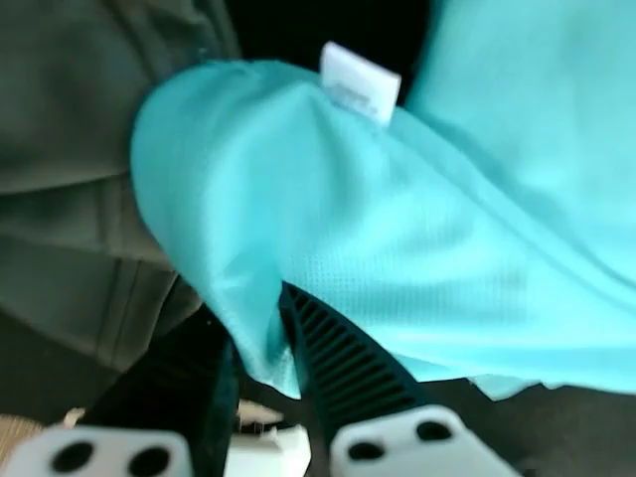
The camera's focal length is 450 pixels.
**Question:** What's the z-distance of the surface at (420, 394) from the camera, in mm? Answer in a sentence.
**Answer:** From the lens, the surface at (420, 394) is about 87 mm away.

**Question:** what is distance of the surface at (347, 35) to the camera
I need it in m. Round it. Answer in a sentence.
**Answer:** Along the camera's viewing axis, the surface at (347, 35) is 0.13 m out.

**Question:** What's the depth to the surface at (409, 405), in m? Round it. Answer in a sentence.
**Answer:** Looking through the camera, the surface at (409, 405) is about 0.09 m away.

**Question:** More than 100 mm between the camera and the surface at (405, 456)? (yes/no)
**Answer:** No.

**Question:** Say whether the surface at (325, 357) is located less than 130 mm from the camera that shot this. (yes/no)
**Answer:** Yes.

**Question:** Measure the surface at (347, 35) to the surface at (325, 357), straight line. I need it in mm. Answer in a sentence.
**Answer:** The real-world distance between the surface at (347, 35) and the surface at (325, 357) is approximately 88 mm.

